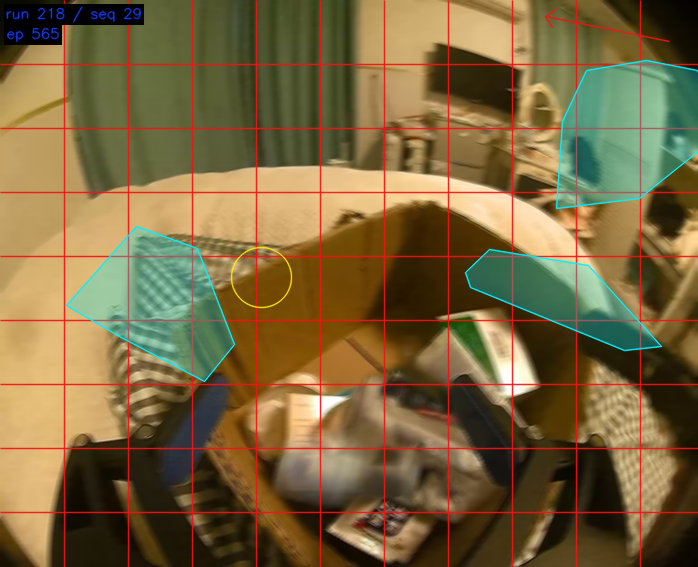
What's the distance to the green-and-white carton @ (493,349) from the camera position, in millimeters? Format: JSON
{"value_mm": 204}

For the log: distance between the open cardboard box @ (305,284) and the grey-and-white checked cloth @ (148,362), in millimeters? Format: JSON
{"value_mm": 204}

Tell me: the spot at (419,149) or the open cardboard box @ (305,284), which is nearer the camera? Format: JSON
{"value": "open cardboard box @ (305,284)"}

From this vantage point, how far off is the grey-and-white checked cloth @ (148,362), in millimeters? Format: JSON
{"value_mm": 239}

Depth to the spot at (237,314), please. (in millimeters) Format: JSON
{"value_mm": 182}

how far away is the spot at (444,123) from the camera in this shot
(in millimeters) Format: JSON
{"value_mm": 1382}

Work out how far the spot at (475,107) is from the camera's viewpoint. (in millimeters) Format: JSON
{"value_mm": 1489}

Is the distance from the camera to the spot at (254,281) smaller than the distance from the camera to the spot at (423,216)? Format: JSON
{"value": true}

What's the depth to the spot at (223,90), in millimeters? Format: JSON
{"value_mm": 1377}

